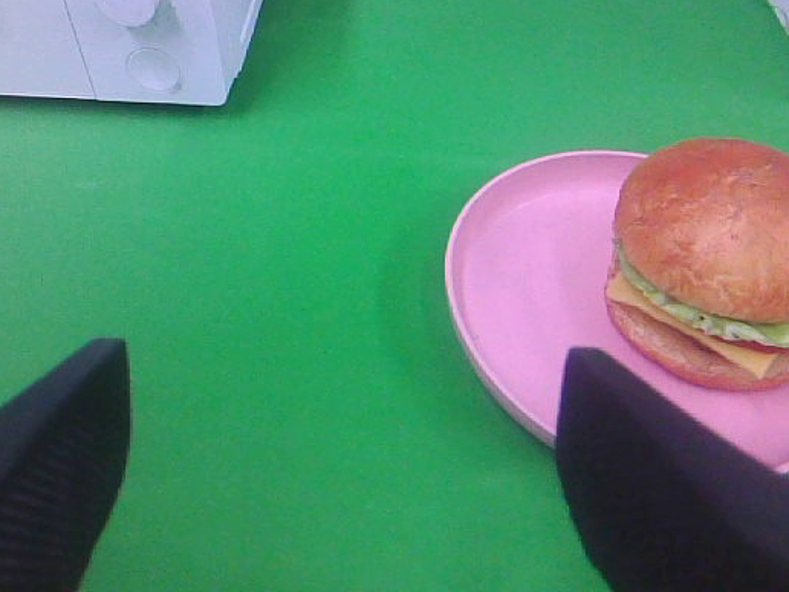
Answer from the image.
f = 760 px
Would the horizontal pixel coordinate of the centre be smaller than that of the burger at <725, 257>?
yes
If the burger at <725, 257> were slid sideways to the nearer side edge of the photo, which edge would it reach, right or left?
right
